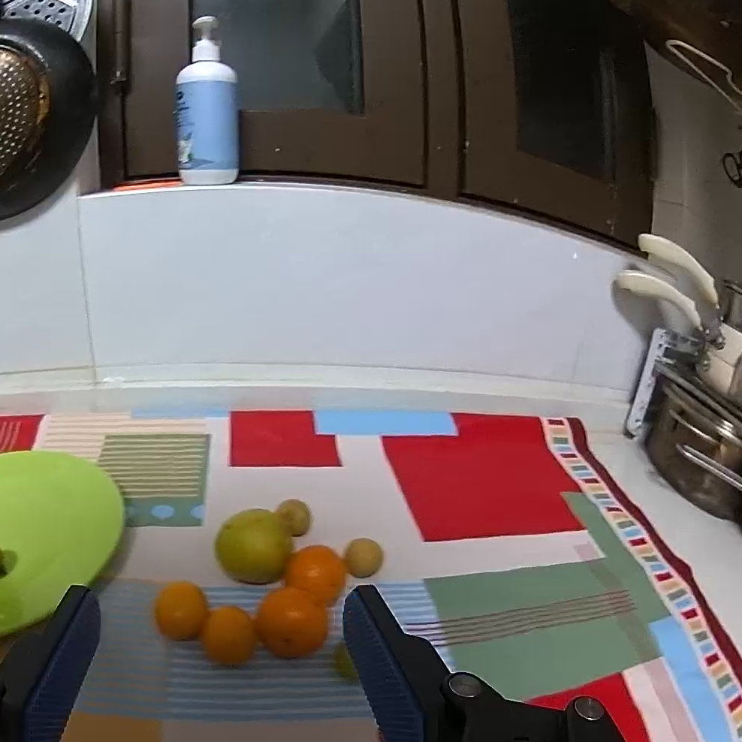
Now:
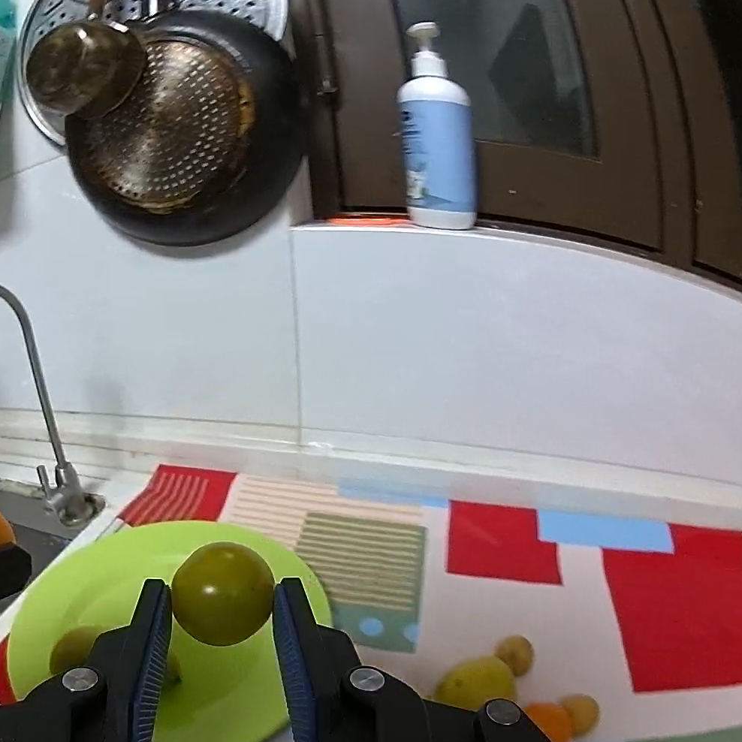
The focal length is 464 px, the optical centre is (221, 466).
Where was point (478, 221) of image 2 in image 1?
[242, 177]
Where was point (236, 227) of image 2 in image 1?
[32, 202]
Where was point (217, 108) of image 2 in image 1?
[20, 103]
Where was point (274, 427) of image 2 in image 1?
[73, 370]
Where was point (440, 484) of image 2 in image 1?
[223, 398]
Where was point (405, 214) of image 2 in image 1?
[177, 177]
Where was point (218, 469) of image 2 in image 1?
[28, 414]
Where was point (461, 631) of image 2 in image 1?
[244, 506]
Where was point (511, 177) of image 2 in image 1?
[276, 138]
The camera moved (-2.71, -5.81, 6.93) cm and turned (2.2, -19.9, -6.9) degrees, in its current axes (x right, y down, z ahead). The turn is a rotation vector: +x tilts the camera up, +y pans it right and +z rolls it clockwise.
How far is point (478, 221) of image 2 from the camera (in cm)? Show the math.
In image 1: (242, 177)
Lens distortion: too large to triangulate
Depth ≈ 32.6 cm
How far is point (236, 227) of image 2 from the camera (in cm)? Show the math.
In image 1: (32, 202)
Lens distortion: too large to triangulate
Depth ≈ 35.4 cm
